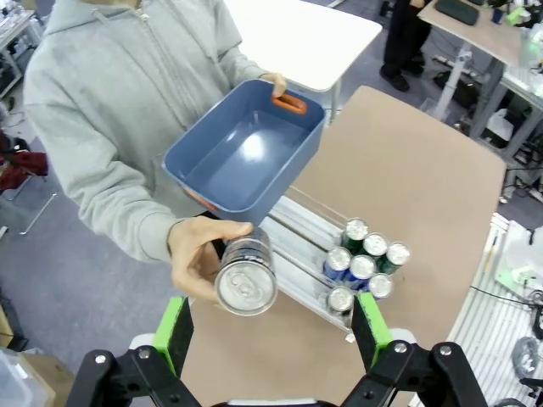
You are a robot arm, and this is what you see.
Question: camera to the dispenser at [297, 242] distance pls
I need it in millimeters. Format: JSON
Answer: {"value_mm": 778}

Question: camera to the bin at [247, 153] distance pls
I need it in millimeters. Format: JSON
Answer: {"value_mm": 617}

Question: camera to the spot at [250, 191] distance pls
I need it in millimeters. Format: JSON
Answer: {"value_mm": 570}

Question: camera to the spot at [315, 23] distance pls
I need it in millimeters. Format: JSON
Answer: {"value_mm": 1222}

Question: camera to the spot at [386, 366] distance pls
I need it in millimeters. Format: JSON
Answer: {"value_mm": 87}

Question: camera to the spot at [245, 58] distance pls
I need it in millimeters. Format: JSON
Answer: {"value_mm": 700}

